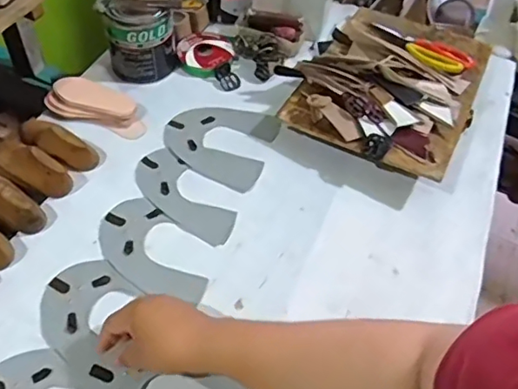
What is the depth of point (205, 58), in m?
0.925
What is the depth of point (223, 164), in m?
0.824
